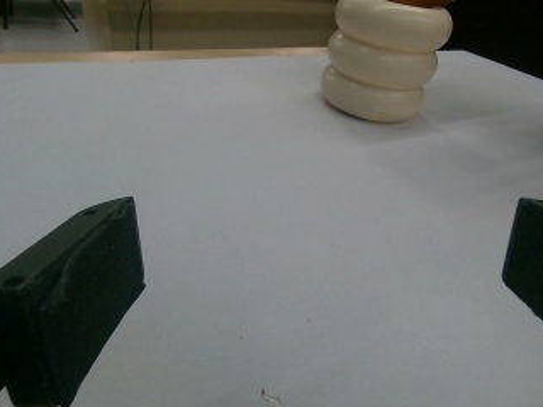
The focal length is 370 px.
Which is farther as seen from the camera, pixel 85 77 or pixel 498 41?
pixel 498 41

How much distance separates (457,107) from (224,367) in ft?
1.302

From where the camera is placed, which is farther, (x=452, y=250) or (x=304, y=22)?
(x=304, y=22)

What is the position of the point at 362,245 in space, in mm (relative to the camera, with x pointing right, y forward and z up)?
(51, 206, -23)

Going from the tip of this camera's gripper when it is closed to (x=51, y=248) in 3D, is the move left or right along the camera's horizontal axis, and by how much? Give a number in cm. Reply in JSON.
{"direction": "left", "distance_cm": 5.3}

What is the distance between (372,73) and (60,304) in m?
0.309

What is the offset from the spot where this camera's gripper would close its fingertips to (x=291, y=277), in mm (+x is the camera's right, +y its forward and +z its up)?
(-4, 70, -34)

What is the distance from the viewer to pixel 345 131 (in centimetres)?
32.2

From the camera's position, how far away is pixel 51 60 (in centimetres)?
40.7

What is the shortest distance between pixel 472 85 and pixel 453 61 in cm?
10.7

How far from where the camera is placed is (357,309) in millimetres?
170

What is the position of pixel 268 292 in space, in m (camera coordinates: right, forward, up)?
(-0.001, 0.172, -0.042)

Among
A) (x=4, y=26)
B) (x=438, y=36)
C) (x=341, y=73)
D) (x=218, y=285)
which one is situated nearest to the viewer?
(x=218, y=285)

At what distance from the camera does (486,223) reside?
238mm

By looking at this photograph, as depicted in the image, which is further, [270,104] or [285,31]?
[285,31]

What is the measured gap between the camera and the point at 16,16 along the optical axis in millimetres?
2926

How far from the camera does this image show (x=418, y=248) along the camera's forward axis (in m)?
0.209

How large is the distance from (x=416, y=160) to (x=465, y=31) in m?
0.764

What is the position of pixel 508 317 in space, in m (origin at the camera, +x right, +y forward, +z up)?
(0.116, 0.176, -0.056)

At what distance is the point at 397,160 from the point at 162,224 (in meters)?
0.190

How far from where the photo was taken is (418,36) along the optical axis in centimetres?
29.1

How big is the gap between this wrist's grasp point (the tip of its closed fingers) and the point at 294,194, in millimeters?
126

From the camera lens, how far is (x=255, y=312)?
162 mm

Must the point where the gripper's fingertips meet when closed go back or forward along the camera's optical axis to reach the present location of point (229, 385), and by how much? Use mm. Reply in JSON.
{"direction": "forward", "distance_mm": 25}

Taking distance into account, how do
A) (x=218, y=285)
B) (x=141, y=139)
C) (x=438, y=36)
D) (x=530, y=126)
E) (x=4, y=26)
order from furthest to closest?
(x=4, y=26), (x=530, y=126), (x=438, y=36), (x=141, y=139), (x=218, y=285)

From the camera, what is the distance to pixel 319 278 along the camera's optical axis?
0.182 m

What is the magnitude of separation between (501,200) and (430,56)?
0.452 ft
